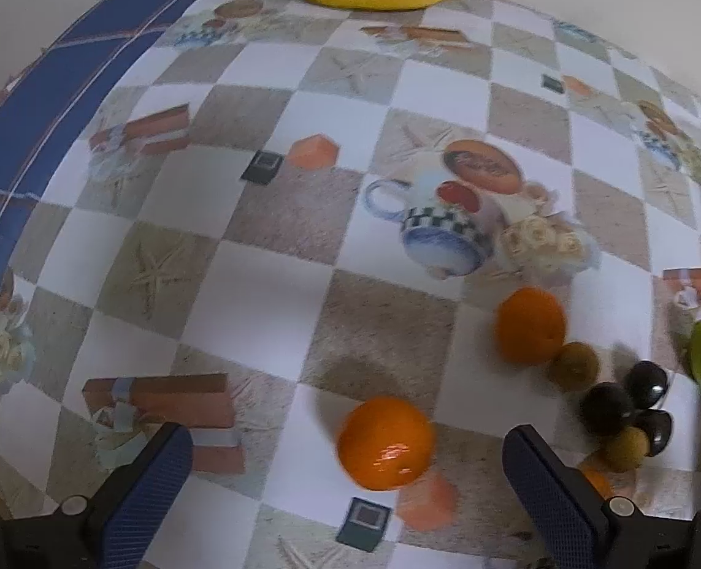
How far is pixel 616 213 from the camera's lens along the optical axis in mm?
210

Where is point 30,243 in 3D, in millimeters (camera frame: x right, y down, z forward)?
(-240, -37, 208)

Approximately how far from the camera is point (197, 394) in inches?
6.78

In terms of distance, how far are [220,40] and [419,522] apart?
0.388 meters

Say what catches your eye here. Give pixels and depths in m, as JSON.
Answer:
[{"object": "orange", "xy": [386, 451], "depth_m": 0.134}]

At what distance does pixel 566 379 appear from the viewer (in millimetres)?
159

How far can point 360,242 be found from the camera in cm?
20.1

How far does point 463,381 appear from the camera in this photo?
175mm

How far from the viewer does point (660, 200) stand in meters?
0.217

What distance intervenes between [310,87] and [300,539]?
0.280 m

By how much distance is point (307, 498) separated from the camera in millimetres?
154

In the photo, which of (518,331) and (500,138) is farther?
(500,138)

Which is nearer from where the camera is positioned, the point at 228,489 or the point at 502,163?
the point at 228,489

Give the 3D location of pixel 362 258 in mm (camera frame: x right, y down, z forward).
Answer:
(6, -14, 198)

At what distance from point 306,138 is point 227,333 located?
13.0cm

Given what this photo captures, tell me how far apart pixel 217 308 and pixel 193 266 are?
1.18 inches

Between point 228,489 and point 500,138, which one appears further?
point 500,138

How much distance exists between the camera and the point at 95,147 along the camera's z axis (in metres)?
0.236
